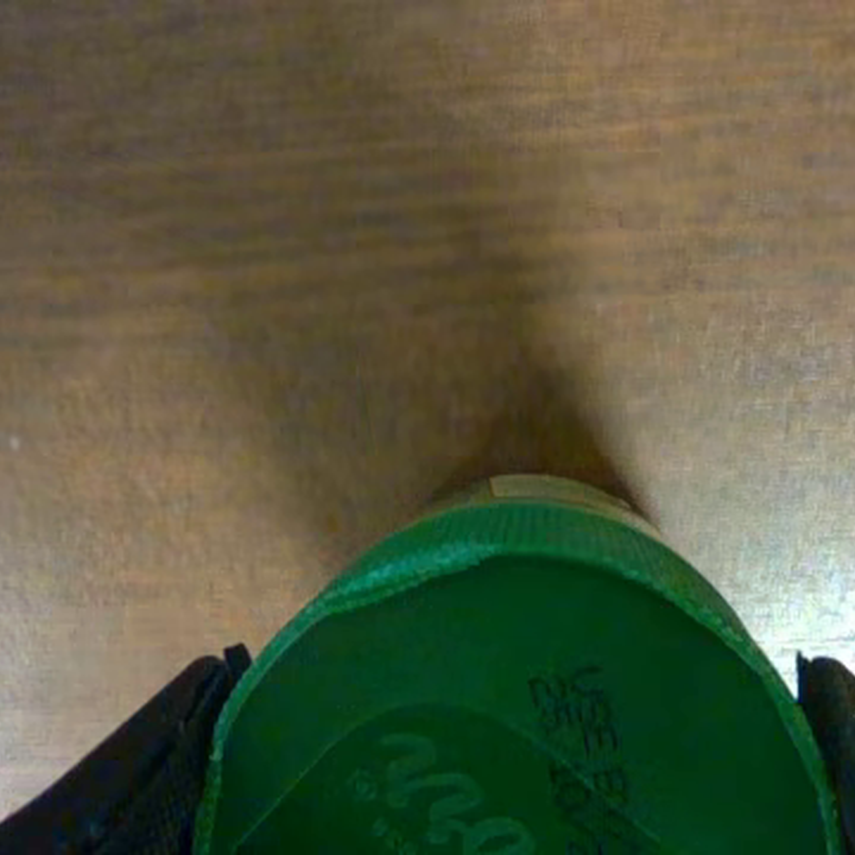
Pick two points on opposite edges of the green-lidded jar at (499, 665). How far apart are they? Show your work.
Actual size: about 5.0 cm
Endpoints: (252, 665), (770, 665)
Apparent size = 770 - 252 = 518 px
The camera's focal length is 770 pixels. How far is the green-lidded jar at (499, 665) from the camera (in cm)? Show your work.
Depth = focal length * actual size / apparent size = 770 * 5.0 / 518 = 7.4 cm
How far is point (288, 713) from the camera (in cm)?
7.3
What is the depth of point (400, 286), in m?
0.154
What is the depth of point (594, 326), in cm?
15.4
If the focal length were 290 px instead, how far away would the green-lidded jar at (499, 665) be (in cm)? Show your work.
Depth = focal length * actual size / apparent size = 290 * 5.0 / 518 = 2.8 cm
